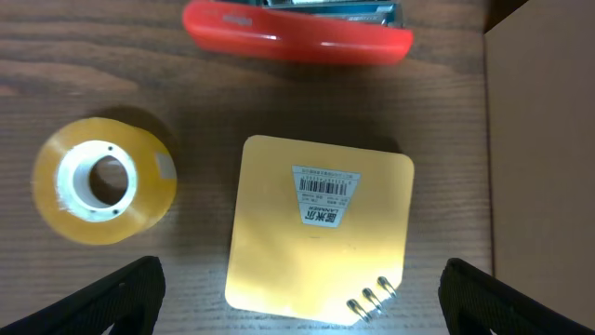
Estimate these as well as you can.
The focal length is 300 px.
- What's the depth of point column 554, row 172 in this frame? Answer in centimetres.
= 12
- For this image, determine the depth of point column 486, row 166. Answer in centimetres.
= 16
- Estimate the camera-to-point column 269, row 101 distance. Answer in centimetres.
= 15
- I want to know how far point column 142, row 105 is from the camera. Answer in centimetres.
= 15
